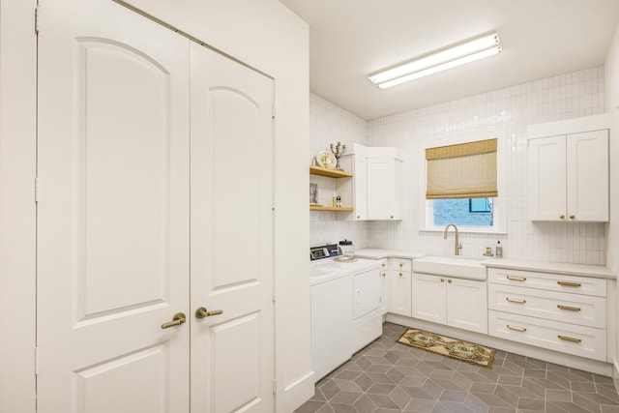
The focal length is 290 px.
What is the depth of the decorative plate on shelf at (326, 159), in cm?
368.9
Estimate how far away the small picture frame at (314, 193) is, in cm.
365.8
